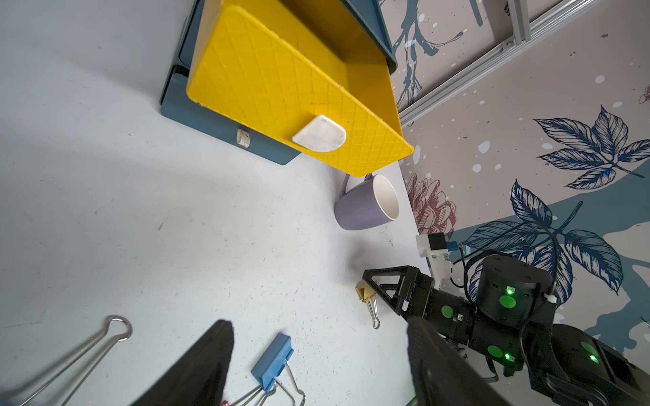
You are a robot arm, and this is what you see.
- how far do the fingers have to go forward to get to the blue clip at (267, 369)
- 0.082 metres
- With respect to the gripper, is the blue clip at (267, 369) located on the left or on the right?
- left
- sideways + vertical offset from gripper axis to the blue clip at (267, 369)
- left: 0.059 metres; down: 0.184 metres
